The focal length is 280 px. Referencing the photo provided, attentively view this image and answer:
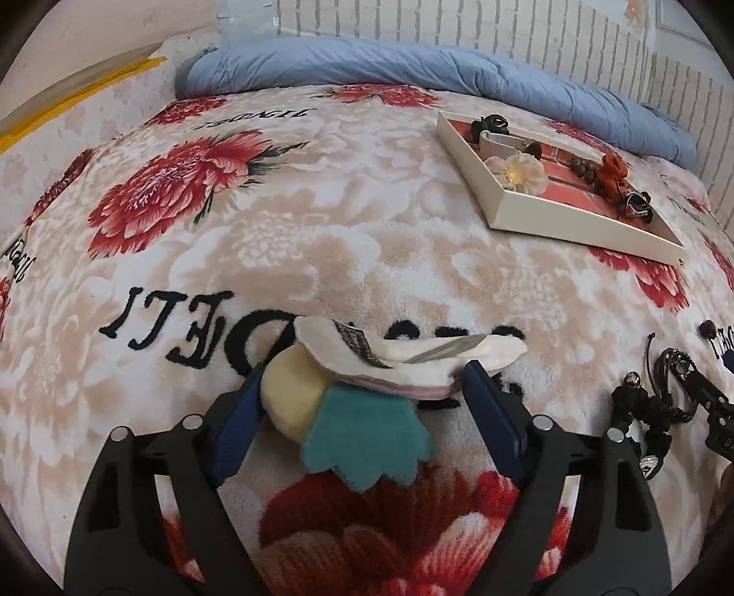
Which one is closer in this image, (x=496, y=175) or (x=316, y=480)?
(x=316, y=480)

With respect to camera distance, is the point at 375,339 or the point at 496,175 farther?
the point at 496,175

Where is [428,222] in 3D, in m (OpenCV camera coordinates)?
(0.047, -0.053, 0.208)

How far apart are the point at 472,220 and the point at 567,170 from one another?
0.284 metres

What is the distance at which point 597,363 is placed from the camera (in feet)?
0.439

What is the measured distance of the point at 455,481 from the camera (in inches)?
3.83

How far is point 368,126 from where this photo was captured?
1.163 ft

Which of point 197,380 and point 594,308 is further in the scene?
point 594,308

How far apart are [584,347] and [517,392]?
0.225 feet

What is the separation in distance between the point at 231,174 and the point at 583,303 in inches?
13.35

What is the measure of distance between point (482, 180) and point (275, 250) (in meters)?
0.170

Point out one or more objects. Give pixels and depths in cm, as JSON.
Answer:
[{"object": "plush hair clip", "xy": [358, 394], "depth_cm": 9.1}]

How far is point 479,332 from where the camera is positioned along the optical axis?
14.8cm

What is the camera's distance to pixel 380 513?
88 millimetres

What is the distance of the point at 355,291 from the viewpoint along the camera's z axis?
164mm

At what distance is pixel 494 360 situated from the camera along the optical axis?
120mm

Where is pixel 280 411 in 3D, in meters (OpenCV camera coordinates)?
(-0.030, 0.042, 0.090)

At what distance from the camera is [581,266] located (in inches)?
7.49
